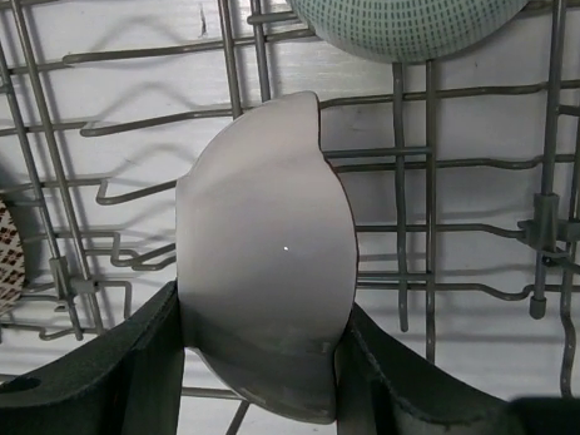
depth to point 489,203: 0.22 meters
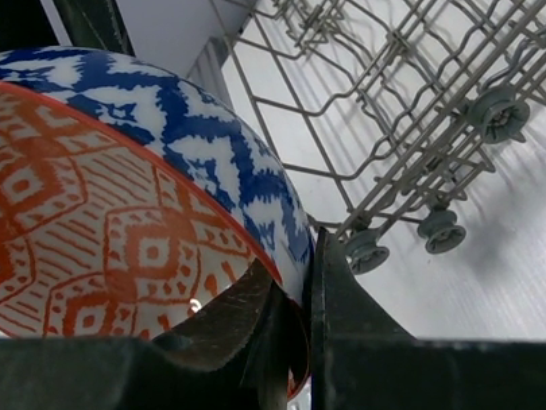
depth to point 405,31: 0.44 meters
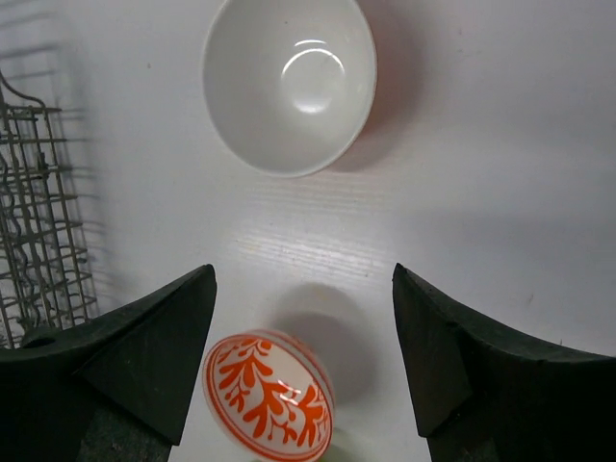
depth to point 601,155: 0.21 meters
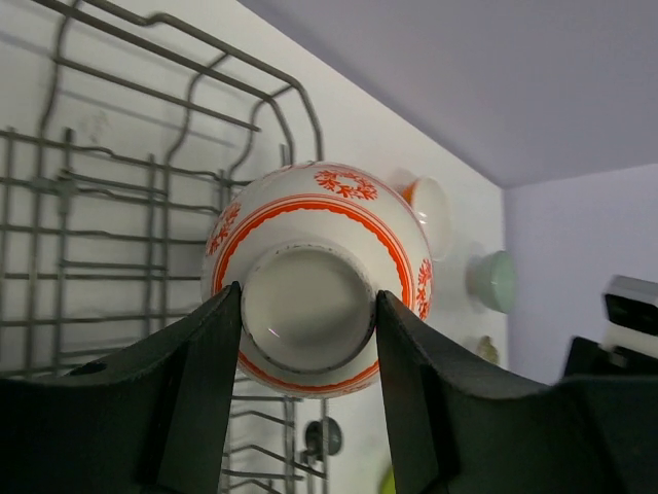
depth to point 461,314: 0.71 meters
